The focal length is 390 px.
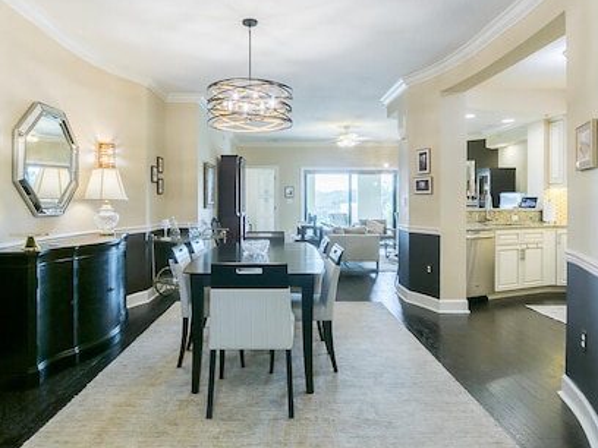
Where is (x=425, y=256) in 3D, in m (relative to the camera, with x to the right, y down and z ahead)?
(1.48, 0.37, 4.63)

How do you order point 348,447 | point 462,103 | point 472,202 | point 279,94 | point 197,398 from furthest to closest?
point 472,202 > point 462,103 > point 279,94 > point 197,398 > point 348,447

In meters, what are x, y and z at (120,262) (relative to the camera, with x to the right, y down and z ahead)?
(-1.60, 0.34, 3.49)

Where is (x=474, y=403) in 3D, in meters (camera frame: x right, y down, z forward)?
(1.07, 1.09, 2.49)

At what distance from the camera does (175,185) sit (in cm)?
542

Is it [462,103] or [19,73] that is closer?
[19,73]

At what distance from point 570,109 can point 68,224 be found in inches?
158

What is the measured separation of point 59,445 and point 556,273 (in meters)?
5.56

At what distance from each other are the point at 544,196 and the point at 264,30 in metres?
4.83

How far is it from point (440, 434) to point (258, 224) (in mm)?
8216

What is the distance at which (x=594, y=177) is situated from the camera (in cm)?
208

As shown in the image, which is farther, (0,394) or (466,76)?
(466,76)

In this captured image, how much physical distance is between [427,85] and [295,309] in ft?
9.78

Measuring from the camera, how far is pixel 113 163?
13.2ft

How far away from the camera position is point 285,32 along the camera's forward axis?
331 centimetres

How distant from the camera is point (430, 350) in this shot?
3332mm

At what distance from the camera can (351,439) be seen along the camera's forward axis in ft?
6.92

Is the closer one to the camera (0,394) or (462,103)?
(0,394)

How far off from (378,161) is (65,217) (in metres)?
8.16

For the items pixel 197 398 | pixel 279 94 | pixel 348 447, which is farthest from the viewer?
pixel 279 94

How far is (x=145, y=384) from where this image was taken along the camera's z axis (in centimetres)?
269

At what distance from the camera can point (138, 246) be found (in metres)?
4.58

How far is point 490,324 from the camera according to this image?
4.04 m
